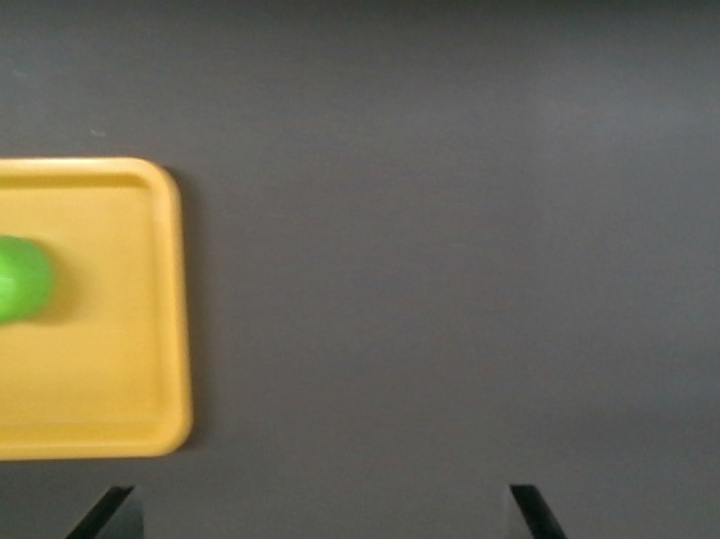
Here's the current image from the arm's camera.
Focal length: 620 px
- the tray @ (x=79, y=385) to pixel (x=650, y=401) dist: 54.9 centimetres
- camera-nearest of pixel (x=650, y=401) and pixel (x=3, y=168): pixel (x=3, y=168)
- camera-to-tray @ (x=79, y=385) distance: 56.5 centimetres
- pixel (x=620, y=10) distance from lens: 56.1 centimetres
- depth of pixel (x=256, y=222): 56.0 centimetres
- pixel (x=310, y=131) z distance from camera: 55.4 centimetres
